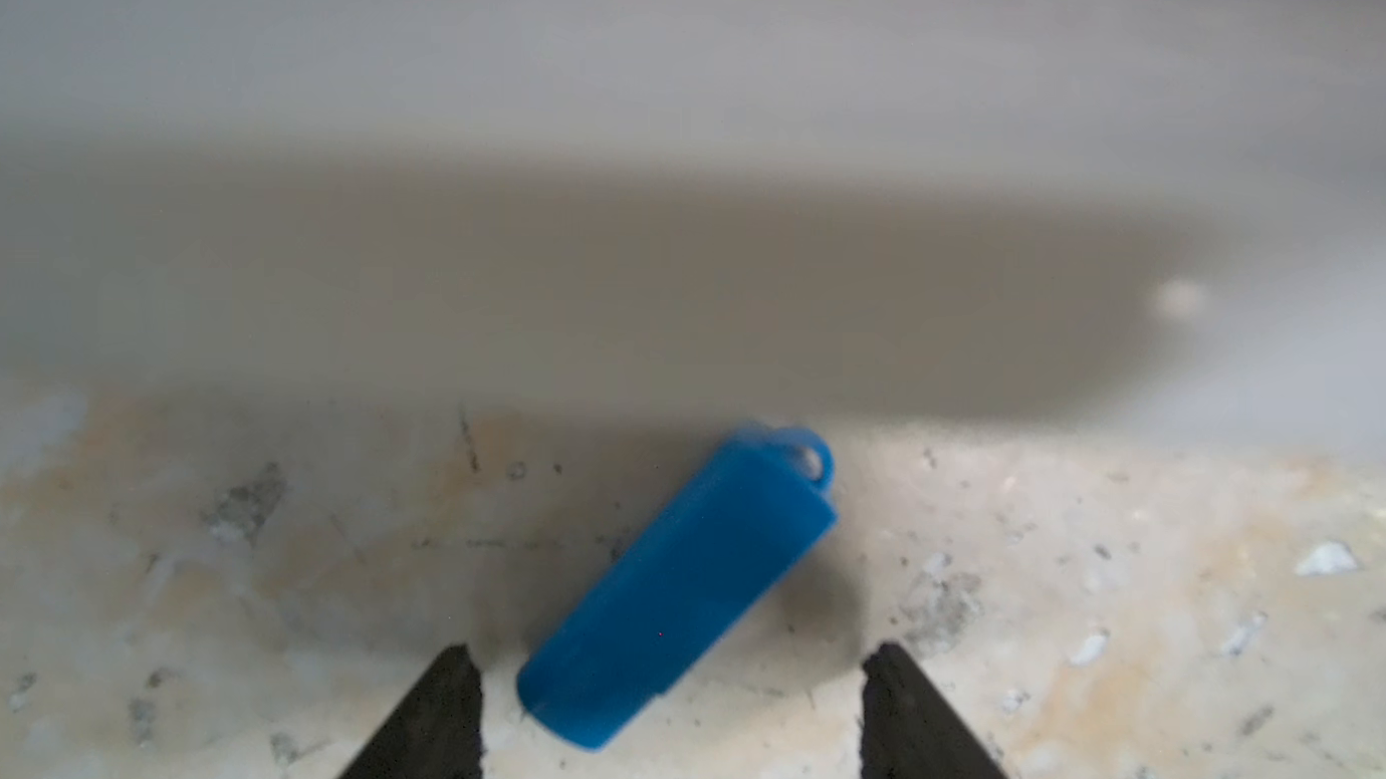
[request] How far should the jaws open to grab the blue usb flash drive at (750, 511), in centimetres?
[reply] 1.7 centimetres
[request] How far from the camera would you say the blue usb flash drive at (750, 511) is?
(A) 8.8 centimetres
(B) 14.9 centimetres
(C) 5.1 centimetres
[reply] A
[request] Please, the length of the blue usb flash drive at (750, 511)?
(A) 5.4 centimetres
(B) 3.5 centimetres
(C) 8.4 centimetres
[reply] A
